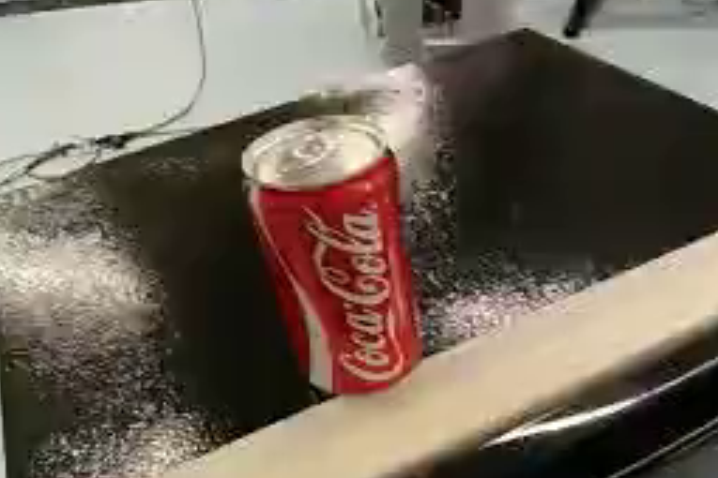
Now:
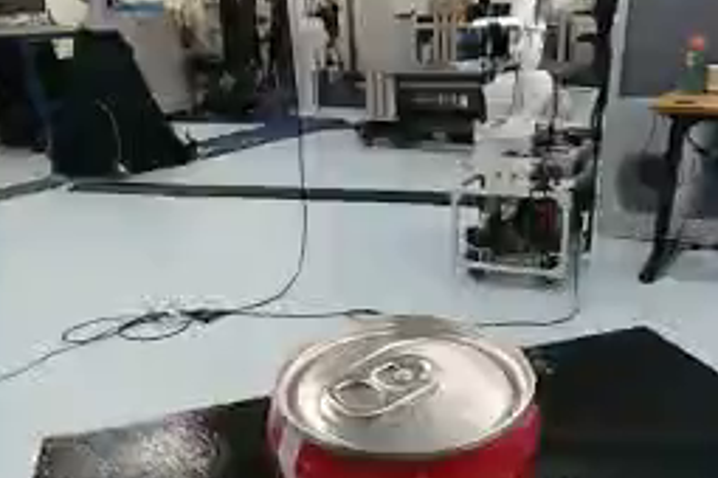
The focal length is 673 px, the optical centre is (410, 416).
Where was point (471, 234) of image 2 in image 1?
[380, 10]
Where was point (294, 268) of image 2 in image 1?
[196, 77]
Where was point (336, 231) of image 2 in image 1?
[234, 28]
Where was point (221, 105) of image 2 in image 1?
out of view
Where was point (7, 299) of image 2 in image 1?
out of view
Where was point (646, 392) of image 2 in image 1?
[524, 83]
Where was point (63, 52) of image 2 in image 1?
out of view
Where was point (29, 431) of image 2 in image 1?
out of view
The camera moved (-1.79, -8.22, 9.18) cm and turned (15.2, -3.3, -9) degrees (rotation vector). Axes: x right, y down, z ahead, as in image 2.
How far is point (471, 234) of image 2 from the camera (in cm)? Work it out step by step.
In image 1: (380, 10)
Lens distortion: small
With the camera's turn undone = (380, 10) rotated by (-15.2, 3.3, 9) degrees = (464, 226)
Shift in y = 226 - 234 = -8 px, too small to triangulate
Depth by eye ≈ 304.6 cm
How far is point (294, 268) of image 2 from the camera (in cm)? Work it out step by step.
In image 1: (196, 77)
Lens distortion: small
With the camera's turn undone = (196, 77) rotated by (-15.2, 3.3, 9) degrees = (292, 259)
Shift in y = 259 - 268 = -9 px, too small to triangulate
Depth by eye ≈ 313.8 cm
